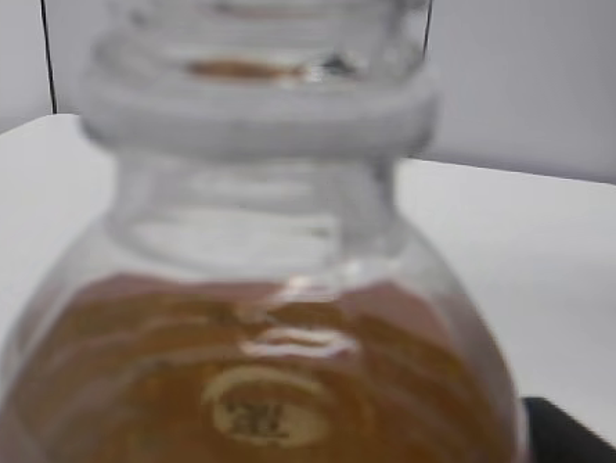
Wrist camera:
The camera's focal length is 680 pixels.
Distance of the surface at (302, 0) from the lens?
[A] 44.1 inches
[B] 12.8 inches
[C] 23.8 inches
[C] 23.8 inches
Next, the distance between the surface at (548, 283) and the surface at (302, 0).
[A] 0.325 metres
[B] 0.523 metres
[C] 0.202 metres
[A] 0.325 metres
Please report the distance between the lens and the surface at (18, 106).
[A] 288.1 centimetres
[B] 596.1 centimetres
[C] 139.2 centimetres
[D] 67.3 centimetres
[D] 67.3 centimetres
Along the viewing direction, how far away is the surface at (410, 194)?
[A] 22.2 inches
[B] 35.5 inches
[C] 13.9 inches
[A] 22.2 inches
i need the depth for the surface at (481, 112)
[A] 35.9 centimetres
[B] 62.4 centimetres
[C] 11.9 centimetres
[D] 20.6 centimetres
[B] 62.4 centimetres
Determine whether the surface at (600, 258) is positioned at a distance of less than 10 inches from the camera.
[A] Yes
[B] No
[B] No
